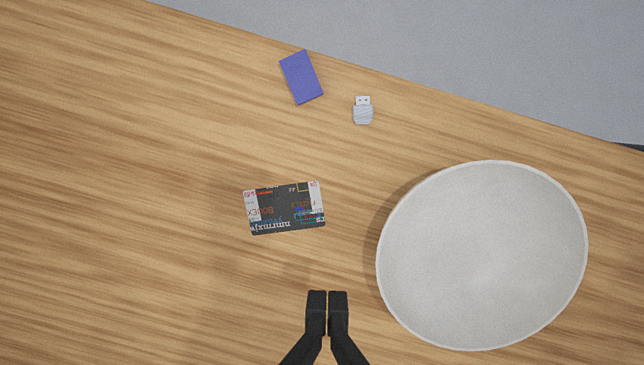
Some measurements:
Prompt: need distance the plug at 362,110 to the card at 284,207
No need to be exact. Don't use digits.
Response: one hundred thirty-five millimetres

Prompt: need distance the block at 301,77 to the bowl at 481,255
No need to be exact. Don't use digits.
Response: two hundred seventy-seven millimetres

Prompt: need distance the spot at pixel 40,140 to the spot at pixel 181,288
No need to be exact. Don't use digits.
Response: two hundred twenty-six millimetres

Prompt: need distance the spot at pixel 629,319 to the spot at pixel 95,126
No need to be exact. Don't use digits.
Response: six hundred fifty millimetres

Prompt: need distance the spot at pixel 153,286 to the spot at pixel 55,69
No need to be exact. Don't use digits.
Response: two hundred sixty millimetres

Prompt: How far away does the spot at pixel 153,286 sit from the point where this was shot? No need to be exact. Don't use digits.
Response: three hundred sixty-five millimetres

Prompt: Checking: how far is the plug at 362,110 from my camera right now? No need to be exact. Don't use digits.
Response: three hundred three millimetres

